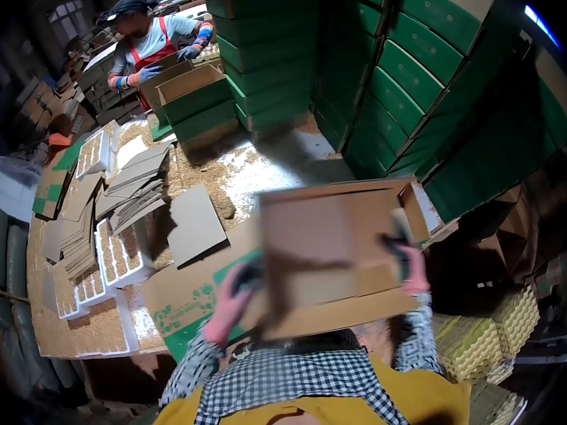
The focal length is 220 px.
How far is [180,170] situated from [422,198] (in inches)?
38.94

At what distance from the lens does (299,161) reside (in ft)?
2.707

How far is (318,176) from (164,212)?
568 millimetres

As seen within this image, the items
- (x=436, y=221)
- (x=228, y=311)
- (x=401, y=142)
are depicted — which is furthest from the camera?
(x=436, y=221)

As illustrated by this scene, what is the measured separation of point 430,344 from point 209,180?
0.836m

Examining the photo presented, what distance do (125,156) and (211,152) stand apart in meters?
0.478

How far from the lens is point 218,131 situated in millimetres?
792

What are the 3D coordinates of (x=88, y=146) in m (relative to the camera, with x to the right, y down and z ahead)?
(-0.943, -0.333, 0.697)

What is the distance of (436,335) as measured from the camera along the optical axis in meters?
0.803

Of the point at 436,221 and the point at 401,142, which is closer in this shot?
the point at 401,142

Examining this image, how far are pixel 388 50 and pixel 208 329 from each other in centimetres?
70.7

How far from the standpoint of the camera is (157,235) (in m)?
0.623

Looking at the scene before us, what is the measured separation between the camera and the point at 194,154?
810mm

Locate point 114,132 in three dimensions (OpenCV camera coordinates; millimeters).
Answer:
(-905, -447, 851)

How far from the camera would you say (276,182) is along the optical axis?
30.94 inches

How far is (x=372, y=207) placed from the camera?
0.366m

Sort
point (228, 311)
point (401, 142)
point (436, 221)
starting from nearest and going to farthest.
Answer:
point (228, 311)
point (401, 142)
point (436, 221)

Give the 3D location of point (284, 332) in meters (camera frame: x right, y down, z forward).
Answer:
(0.004, 0.218, 0.353)

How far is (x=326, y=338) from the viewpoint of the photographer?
429 mm

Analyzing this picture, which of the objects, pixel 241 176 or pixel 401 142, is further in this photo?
pixel 241 176

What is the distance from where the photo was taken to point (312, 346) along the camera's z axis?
0.423 metres

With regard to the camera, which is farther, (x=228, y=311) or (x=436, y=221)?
(x=436, y=221)

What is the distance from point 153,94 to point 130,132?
327 millimetres
